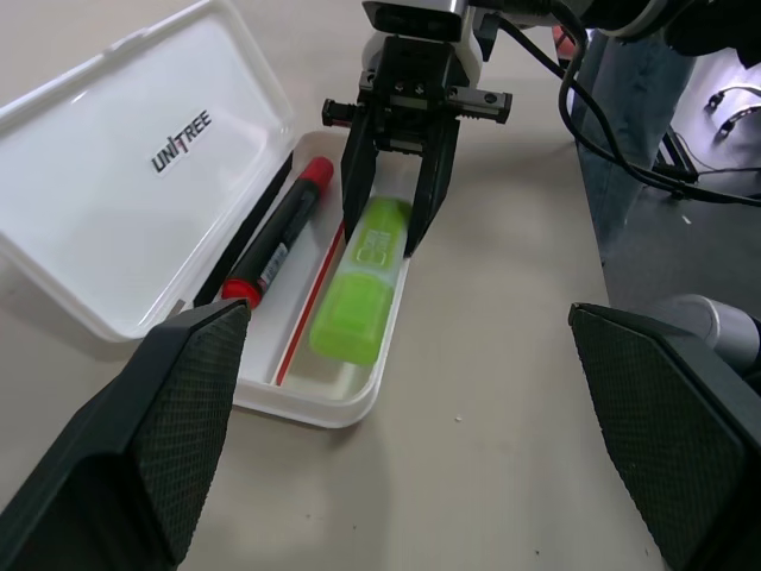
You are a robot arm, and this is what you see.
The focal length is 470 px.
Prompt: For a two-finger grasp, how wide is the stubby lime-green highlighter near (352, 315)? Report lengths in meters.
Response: Around 0.027 meters across.

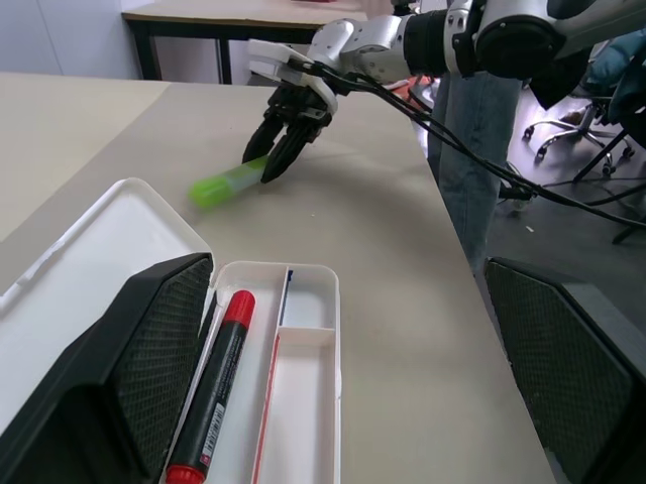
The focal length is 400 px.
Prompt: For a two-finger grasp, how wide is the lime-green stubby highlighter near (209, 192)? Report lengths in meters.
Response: Around 0.024 meters across.

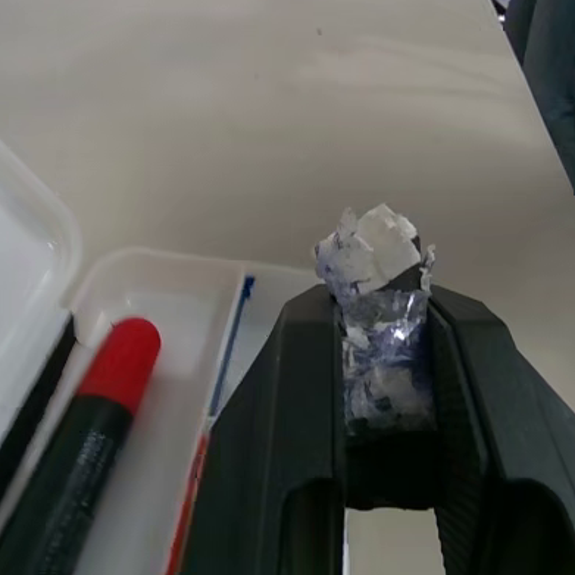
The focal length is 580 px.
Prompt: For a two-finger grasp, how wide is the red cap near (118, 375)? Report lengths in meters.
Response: Around 0.017 meters across.

